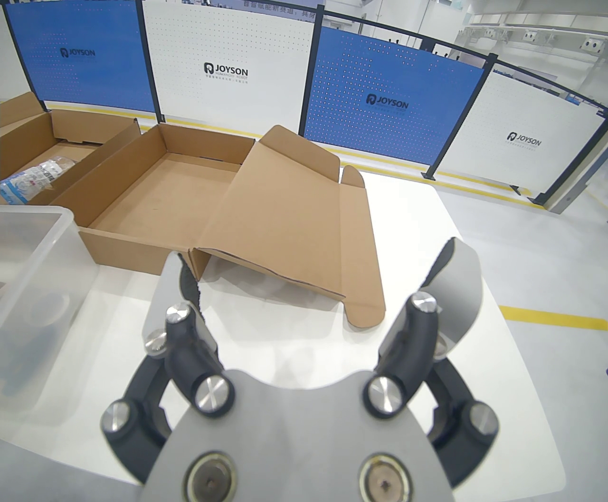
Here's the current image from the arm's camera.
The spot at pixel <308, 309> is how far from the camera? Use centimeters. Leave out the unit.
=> 30.6
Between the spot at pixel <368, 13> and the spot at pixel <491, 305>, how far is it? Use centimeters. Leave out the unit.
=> 289.0
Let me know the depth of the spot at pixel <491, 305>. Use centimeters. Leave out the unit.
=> 35.5
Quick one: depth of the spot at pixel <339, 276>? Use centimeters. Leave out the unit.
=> 34.1
